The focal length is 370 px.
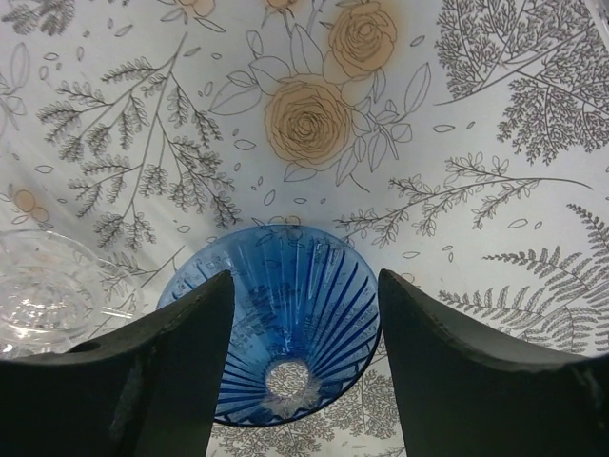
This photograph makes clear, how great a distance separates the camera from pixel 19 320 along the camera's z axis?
0.488 feet

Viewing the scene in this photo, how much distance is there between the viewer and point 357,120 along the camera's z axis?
16.5 centimetres

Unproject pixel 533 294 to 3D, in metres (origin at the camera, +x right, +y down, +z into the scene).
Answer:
(0.116, 0.032, 0.190)

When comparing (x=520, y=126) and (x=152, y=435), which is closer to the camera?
(x=152, y=435)

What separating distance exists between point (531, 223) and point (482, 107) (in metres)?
0.061

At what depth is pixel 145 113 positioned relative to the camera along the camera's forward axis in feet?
0.567

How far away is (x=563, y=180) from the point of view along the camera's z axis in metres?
0.166

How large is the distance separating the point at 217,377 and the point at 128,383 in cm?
6.3

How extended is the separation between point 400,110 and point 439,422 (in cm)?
12.4

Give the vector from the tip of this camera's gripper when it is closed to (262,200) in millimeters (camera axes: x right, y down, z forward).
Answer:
(-21, -35, 35)

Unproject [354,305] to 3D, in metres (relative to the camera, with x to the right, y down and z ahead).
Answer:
(0.021, 0.033, 0.167)

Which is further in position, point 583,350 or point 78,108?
point 583,350

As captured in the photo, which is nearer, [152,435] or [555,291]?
[152,435]

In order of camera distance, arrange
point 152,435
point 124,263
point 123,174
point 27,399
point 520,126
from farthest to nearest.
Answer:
1. point 124,263
2. point 123,174
3. point 520,126
4. point 152,435
5. point 27,399

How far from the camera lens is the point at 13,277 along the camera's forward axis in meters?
0.162

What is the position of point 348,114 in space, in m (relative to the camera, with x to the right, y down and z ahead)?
(0.018, -0.052, 0.164)

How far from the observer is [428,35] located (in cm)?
14.9

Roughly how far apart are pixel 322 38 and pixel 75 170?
0.138 meters

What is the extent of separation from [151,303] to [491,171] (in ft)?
0.634

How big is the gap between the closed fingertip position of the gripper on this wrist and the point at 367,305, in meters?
0.037

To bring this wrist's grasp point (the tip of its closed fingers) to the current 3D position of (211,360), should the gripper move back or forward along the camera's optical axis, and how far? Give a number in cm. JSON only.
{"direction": "back", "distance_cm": 3.4}

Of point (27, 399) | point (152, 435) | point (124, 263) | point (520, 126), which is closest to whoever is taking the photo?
point (27, 399)

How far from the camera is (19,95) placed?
0.575ft

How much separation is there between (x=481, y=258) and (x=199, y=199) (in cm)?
14.4

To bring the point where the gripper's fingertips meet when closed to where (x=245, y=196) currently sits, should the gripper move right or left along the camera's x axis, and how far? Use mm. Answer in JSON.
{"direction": "left", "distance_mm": 29}

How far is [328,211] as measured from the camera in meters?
0.183

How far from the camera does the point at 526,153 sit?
0.163 m
